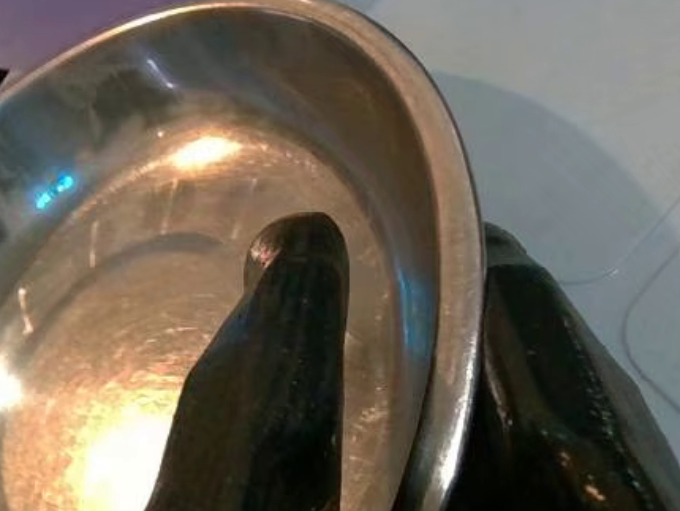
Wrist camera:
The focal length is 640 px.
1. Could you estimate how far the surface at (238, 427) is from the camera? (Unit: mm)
62 millimeters
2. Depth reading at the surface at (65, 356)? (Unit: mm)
159 millimeters
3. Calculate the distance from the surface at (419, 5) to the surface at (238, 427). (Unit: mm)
127 millimeters
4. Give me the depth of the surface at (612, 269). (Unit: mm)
102 millimeters
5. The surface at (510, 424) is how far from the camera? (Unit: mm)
64 millimeters
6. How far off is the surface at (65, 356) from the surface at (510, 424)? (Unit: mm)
128 millimeters
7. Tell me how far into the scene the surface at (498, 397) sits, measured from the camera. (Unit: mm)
66 millimeters
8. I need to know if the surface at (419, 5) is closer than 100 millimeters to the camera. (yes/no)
No
